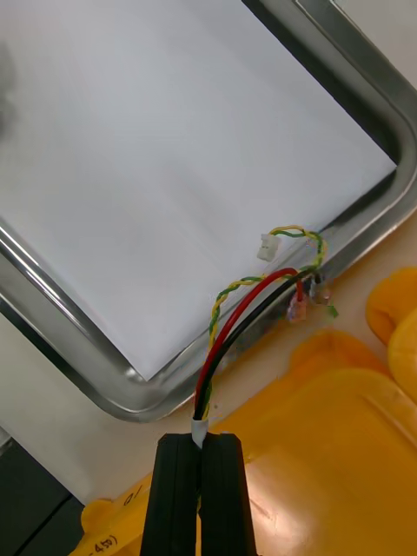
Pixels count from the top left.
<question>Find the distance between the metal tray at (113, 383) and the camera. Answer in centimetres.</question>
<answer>about 24.3 cm</answer>
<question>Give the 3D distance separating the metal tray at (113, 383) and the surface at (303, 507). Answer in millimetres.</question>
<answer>about 174 mm</answer>
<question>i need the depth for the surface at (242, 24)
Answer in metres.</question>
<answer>about 0.183 m</answer>
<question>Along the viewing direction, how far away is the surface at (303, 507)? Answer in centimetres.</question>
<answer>about 26.0 cm</answer>
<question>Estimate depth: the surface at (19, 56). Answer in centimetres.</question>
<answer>about 21.5 cm</answer>
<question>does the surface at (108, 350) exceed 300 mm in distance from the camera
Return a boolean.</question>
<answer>false</answer>
